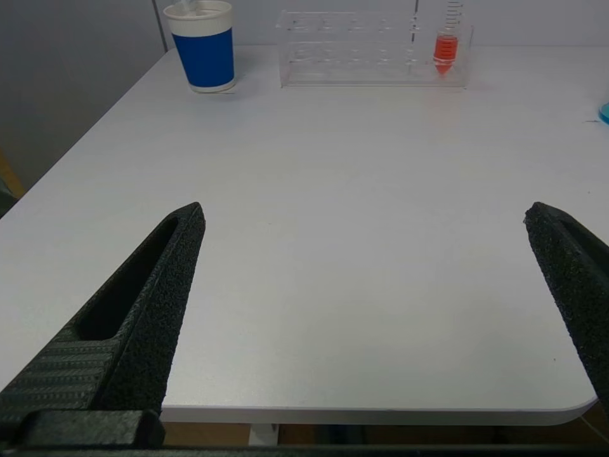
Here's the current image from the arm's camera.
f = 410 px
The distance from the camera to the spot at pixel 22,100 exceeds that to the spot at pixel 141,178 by 45.0 cm.
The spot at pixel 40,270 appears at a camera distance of 30.3 cm.
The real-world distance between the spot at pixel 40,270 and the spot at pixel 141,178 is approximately 12.0 cm.
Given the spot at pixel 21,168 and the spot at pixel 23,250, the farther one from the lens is the spot at pixel 21,168.
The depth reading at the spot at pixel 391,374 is 22.2 cm.
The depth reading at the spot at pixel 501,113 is 45.0 cm.
